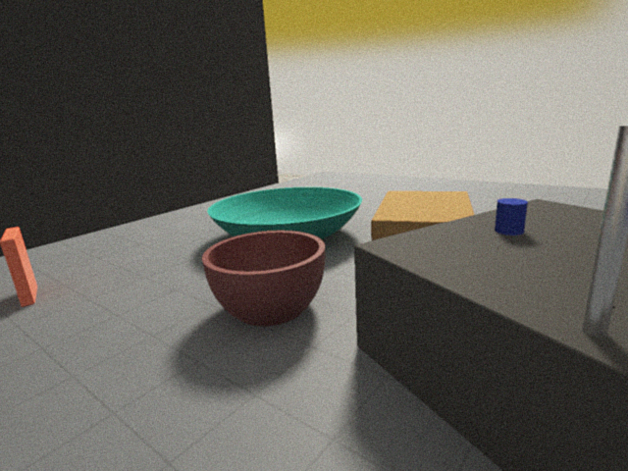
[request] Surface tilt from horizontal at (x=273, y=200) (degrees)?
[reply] 52
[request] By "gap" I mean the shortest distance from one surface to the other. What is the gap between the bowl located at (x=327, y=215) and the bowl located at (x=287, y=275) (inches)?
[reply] 1.6
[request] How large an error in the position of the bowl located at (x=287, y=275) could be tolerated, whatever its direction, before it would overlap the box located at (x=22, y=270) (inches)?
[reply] 6.2
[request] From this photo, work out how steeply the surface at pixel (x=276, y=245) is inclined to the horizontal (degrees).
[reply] 85
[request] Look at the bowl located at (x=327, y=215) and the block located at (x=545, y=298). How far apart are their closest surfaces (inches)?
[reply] 5.4
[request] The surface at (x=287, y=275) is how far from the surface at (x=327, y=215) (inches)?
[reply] 9.8
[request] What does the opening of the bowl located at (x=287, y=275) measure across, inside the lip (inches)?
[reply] 3.1
